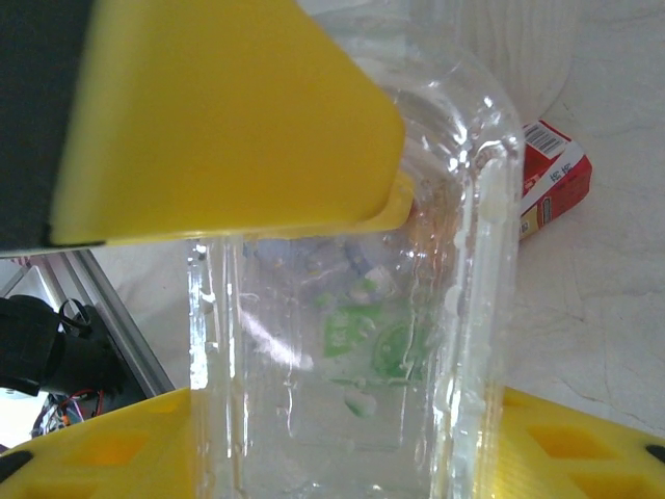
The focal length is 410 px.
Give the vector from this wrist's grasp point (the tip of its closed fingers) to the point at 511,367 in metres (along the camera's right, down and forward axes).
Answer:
(0.133, 0.050, 0.203)

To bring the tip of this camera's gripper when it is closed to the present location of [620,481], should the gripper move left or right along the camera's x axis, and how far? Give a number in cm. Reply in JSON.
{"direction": "right", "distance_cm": 4.0}

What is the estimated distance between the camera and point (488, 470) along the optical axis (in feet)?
0.252

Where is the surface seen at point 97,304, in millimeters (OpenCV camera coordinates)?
(-310, 71, 545)

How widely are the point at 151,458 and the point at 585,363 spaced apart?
302 mm

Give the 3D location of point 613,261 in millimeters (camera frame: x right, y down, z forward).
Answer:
(212, 8, 299)

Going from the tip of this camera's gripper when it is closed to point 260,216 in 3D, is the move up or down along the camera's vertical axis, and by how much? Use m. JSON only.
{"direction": "up", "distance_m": 0.039}

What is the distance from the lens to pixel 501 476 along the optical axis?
0.071 meters

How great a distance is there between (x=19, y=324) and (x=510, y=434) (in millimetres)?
444

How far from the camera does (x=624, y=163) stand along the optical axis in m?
0.327

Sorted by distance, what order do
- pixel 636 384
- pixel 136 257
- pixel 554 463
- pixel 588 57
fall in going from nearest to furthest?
pixel 554 463, pixel 636 384, pixel 588 57, pixel 136 257

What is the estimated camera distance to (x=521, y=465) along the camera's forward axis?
0.064m

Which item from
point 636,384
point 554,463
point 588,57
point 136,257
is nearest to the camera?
point 554,463

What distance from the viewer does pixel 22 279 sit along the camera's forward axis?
0.658 metres

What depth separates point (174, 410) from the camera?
0.077 metres

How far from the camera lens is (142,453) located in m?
0.062

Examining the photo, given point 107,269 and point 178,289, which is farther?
point 107,269

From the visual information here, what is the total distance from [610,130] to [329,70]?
39.0 cm

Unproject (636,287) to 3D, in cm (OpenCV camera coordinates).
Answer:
(21.8, 2.6, 28.6)

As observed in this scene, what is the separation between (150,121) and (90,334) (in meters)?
0.557

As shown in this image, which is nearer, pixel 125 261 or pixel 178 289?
pixel 178 289

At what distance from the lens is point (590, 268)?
0.304 m

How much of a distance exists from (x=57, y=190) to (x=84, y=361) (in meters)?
0.479

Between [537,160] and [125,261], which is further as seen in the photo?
[125,261]

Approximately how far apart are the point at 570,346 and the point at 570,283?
4.8 cm

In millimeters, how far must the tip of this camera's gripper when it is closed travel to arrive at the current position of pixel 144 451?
43

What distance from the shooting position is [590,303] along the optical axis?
0.294 meters
